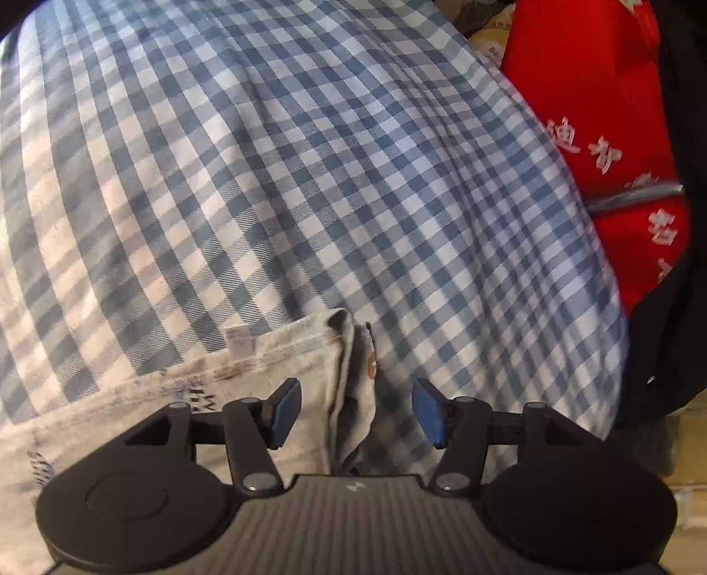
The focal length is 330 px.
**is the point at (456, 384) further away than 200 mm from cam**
Yes

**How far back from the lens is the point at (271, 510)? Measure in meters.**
Approx. 0.050 m

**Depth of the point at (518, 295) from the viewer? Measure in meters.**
Approx. 0.297 m

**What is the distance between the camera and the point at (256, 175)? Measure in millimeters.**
Approx. 209 mm

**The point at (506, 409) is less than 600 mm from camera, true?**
Yes

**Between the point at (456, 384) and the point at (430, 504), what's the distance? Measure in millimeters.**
Approx. 206 mm

